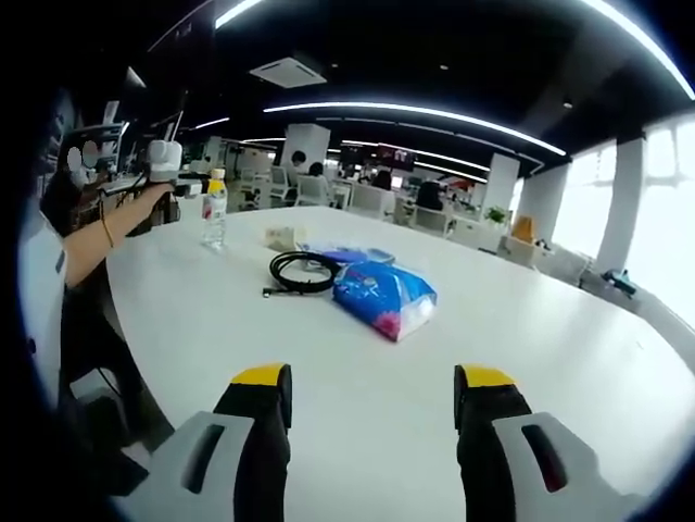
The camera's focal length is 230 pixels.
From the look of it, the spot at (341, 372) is 0.23 metres from the camera.
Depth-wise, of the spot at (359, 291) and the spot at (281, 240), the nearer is the spot at (359, 291).
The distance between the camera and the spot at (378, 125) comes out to 5.03 metres.
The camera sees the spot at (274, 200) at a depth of 3.93 metres.
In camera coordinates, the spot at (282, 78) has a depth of 3.08 metres.
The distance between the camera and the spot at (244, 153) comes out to 4.86 metres.
